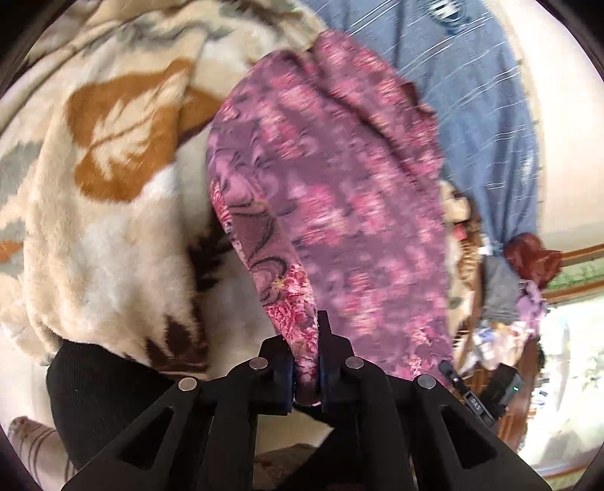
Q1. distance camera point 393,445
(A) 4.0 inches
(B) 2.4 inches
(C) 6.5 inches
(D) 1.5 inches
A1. (D) 1.5 inches

